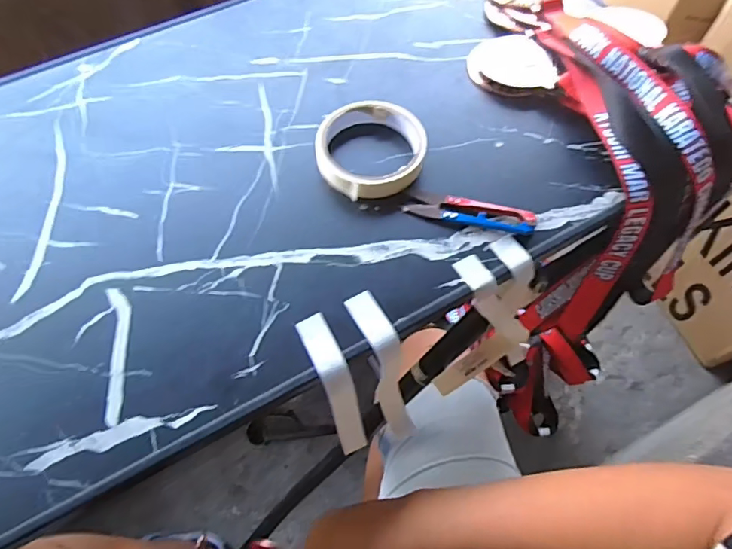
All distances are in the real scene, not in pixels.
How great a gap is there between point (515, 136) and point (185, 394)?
1.102ft

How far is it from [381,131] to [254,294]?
18.9 centimetres

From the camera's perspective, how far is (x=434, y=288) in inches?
14.77

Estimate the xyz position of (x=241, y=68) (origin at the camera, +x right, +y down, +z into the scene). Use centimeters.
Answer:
(-11.9, -19.6, 47.9)

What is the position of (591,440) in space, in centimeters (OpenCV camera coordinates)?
(45.1, 33.4, 104.0)

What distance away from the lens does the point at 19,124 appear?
17.20 inches

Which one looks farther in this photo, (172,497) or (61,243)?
(172,497)

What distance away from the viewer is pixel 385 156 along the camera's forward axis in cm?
43.3

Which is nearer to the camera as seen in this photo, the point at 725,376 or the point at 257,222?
the point at 257,222

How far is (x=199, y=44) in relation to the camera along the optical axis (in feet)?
1.611

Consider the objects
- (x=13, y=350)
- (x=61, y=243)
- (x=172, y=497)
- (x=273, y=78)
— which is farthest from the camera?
(x=172, y=497)

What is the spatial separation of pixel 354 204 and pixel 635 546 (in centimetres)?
29.5

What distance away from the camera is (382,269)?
0.380 meters

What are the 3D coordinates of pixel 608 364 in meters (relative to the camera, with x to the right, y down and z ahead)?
(0.515, 0.191, 1.107)

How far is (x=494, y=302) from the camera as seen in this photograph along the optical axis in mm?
415

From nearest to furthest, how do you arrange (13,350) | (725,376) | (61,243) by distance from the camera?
(13,350), (61,243), (725,376)

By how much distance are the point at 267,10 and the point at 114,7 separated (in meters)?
0.512

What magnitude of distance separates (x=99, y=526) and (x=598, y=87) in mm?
1019

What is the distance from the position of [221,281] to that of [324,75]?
22.8 cm

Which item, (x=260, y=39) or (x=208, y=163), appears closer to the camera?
(x=208, y=163)

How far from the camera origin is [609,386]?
1.082 metres

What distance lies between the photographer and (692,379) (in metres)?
1.127

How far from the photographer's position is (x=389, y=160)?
1.412ft
